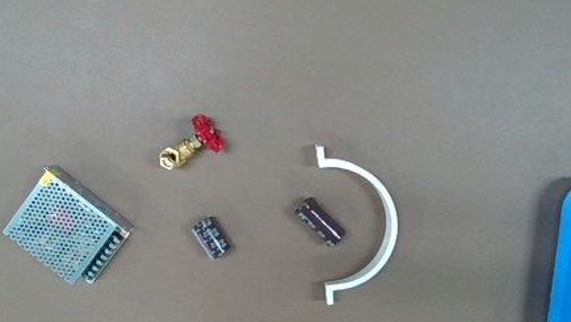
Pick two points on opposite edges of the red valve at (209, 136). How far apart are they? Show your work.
True size ~ 4.8 cm
Opposite edges: (197, 116), (218, 151)
Apparent size = sqrt((218 - 197)**2 + (151 - 116)**2) = 41 px
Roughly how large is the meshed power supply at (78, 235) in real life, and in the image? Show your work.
True size ~ 12.6 cm
Opposite edges: (28, 197), (109, 260)
Apparent size = sqrt((109 - 28)**2 + (260 - 197)**2) = 103 px
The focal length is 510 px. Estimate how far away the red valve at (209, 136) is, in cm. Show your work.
Distance from the camera = focal length * true size / apparent size = 510 * 4.8 / 41 = 59.7 cm
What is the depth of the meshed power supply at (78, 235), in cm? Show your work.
Distance from the camera = focal length * true size / apparent size = 510 * 12.6 / 103 = 62.4 cm
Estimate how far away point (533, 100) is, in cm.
61.8
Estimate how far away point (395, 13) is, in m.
0.614
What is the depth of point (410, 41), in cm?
61.7
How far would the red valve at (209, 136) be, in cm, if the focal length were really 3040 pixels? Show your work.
Distance from the camera = focal length * true size / apparent size = 3040 * 4.8 / 41 = 355.9 cm
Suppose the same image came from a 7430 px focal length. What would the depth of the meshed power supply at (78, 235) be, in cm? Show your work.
Distance from the camera = focal length * true size / apparent size = 7430 * 12.6 / 103 = 908.9 cm
